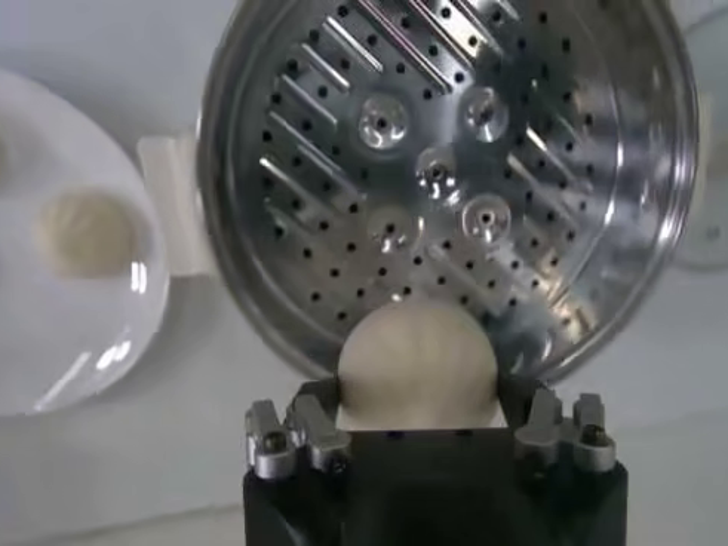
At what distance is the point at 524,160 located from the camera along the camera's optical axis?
350 mm

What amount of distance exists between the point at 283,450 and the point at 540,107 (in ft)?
0.98

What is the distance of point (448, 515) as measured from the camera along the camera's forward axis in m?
0.12

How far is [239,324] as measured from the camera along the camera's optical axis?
1.711ft

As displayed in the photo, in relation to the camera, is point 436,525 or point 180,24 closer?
point 436,525

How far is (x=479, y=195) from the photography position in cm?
35.3

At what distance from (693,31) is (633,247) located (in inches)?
12.63

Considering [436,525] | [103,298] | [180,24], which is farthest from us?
[103,298]

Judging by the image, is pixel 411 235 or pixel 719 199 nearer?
pixel 411 235

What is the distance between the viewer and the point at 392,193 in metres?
0.35

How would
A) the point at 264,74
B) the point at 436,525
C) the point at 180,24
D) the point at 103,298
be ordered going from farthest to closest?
the point at 103,298 > the point at 180,24 > the point at 264,74 > the point at 436,525

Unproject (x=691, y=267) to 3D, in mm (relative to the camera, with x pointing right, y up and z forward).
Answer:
(392, 6, 549)

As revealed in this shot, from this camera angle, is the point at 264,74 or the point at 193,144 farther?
the point at 264,74

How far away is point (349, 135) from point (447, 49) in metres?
0.09

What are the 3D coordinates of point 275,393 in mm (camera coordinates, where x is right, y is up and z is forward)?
(-97, -133, 547)

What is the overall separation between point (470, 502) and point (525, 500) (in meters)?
0.02

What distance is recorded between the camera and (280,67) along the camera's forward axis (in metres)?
0.32

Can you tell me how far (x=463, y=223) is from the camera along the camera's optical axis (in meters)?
0.36

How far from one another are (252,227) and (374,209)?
0.279 feet

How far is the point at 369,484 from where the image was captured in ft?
0.46

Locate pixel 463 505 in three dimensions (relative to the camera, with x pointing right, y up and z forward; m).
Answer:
(0.027, -0.063, 0.129)

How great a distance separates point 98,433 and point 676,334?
67.8 centimetres

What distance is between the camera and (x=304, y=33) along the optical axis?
1.027ft
